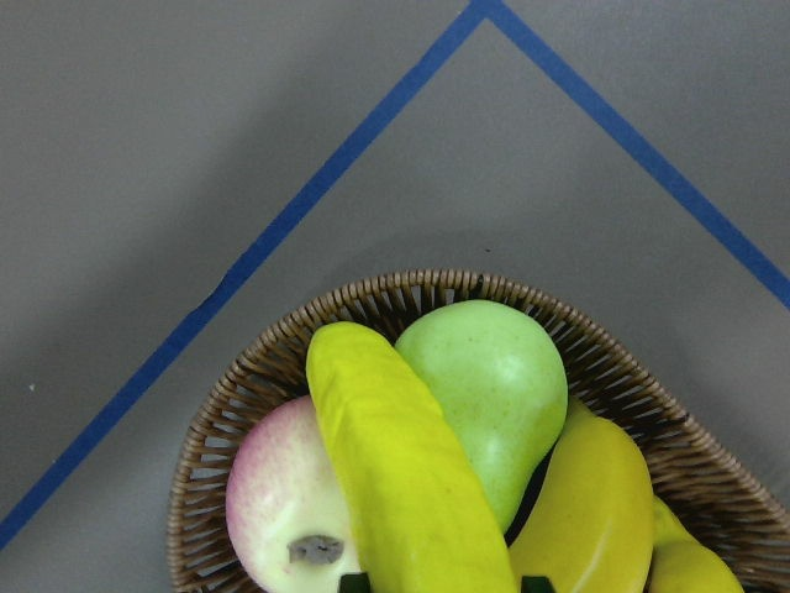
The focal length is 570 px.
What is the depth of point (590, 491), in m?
0.20
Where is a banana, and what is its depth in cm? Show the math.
Position in the image: (585, 536)
Opposite edges: (541, 485), (653, 531)
Apparent size = √((653 − 541)² + (531 − 485)²) = 121 px
Actual size ≈ 4.2 cm
Distance = focal length × actual size / apparent size = 570 × 4.2 / 121 = 19.8 cm
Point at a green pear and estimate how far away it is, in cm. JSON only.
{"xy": [486, 358], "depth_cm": 20.8}
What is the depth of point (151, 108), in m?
0.28
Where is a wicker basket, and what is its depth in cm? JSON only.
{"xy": [725, 507], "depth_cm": 25.3}
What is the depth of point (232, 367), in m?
0.24
